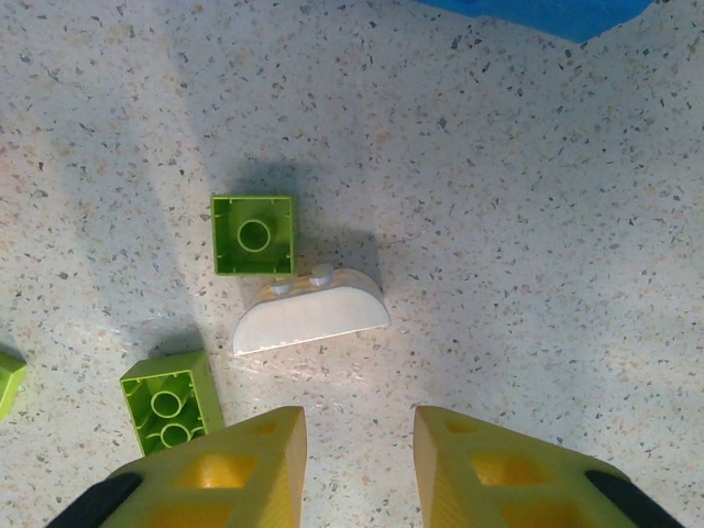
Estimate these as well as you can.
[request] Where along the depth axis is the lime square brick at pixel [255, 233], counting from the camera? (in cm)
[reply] It's 17.6 cm away.
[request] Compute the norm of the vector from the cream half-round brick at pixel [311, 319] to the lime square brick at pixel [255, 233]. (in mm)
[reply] The distance is about 42 mm.
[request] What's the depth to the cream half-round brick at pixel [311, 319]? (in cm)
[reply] The cream half-round brick at pixel [311, 319] sits about 16.8 cm away.
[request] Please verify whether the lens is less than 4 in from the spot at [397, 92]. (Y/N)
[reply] N
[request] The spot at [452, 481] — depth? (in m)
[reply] Its depth is about 0.061 m.
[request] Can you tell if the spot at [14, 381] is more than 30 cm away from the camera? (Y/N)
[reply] N
